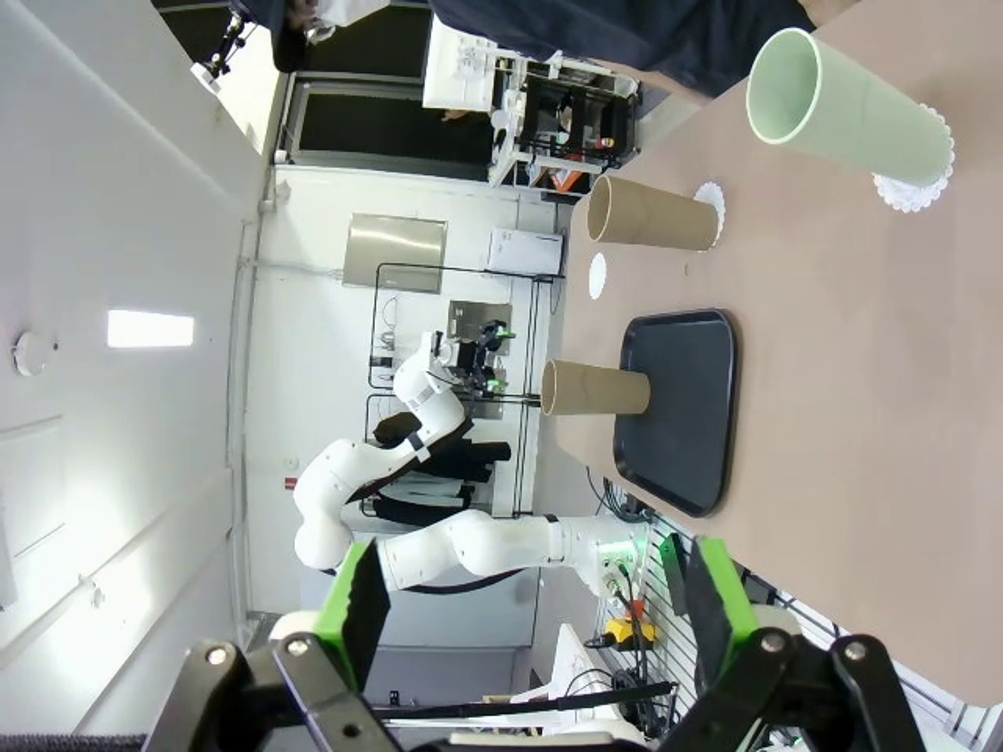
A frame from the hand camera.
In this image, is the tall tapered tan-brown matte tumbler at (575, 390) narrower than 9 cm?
yes
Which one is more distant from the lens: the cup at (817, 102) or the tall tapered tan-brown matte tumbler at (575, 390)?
It's the tall tapered tan-brown matte tumbler.
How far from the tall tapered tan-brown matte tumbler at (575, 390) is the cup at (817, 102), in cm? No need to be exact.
Approximately 58 cm.
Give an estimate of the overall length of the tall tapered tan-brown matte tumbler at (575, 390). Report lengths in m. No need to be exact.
Probably 0.17 m.
